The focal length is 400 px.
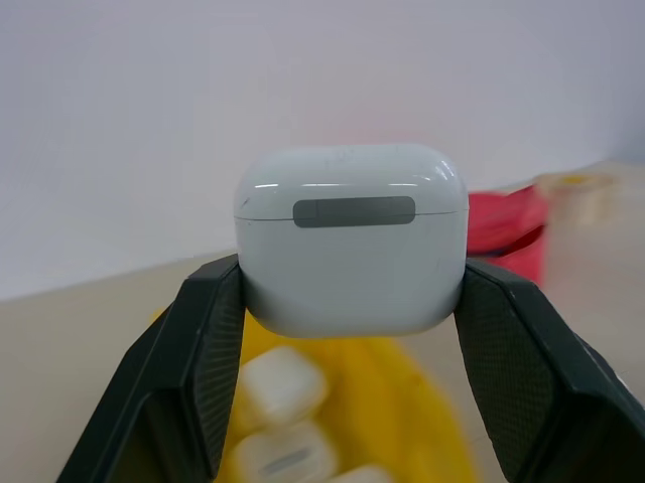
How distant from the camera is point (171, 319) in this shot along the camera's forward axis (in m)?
0.07

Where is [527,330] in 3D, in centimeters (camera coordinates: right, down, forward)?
(3.3, 1.4, 6.3)

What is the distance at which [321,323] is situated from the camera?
88mm

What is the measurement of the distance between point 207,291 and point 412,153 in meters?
0.05

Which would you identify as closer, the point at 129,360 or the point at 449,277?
the point at 129,360

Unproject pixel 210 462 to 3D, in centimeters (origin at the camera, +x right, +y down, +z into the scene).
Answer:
(-1.9, 3.7, 6.6)

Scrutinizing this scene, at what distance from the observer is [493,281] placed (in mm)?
79

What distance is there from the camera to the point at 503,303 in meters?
0.07

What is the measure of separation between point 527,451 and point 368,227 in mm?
48

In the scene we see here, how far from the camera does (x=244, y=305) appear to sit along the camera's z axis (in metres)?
0.10

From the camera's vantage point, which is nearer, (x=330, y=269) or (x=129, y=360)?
(x=129, y=360)

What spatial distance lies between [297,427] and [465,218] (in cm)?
19.0

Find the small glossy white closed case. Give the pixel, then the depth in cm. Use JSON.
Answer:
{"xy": [352, 236], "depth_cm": 8.4}

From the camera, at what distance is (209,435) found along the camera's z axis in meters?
0.07

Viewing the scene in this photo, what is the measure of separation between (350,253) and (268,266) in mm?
18

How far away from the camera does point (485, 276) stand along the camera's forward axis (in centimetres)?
8.3

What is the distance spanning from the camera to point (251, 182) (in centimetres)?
8.4
